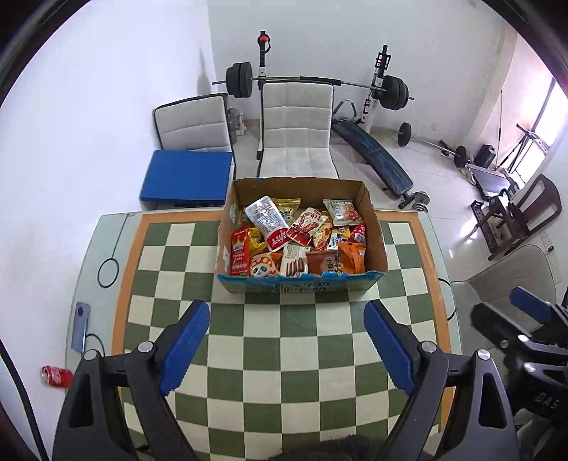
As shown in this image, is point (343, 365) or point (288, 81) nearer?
point (343, 365)

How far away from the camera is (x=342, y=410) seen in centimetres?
33.0

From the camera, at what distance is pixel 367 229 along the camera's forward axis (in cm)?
47.6

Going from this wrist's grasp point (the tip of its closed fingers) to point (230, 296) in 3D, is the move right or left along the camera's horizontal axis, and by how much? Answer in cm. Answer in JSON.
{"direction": "left", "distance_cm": 11.7}

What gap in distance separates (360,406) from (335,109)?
2.124 m

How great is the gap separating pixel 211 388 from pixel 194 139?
41.10 inches

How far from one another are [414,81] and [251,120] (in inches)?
67.17

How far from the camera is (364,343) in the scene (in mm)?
406

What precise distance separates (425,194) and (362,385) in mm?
1572

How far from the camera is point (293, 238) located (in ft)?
1.607

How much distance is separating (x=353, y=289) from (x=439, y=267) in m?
0.286

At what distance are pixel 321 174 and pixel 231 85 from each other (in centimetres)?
96.0

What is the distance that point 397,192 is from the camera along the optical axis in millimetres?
1473

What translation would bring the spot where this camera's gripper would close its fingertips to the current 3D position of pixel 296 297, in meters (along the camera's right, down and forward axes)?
(0.025, 0.087, 0.328)

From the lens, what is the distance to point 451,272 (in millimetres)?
1217

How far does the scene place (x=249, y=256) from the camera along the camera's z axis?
44.6cm

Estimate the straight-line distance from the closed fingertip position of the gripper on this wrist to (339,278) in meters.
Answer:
0.270

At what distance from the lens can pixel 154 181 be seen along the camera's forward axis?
2.763ft

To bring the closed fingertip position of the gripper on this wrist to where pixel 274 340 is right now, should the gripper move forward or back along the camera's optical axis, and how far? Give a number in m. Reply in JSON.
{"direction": "forward", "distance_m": 0.280}

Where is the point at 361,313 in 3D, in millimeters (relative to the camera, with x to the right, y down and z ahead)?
(169, 159, 442)

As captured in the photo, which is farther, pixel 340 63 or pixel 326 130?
pixel 340 63

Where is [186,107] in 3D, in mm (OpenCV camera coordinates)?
(-459, -626, 810)

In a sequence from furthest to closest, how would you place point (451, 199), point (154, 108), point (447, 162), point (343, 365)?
point (447, 162), point (451, 199), point (154, 108), point (343, 365)

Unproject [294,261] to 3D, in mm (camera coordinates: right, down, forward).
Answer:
(20, 45, 464)

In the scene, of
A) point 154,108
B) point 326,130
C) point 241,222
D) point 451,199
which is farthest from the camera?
point 451,199

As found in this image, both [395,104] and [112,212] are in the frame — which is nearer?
[112,212]

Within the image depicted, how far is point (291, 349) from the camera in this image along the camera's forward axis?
1.315 ft
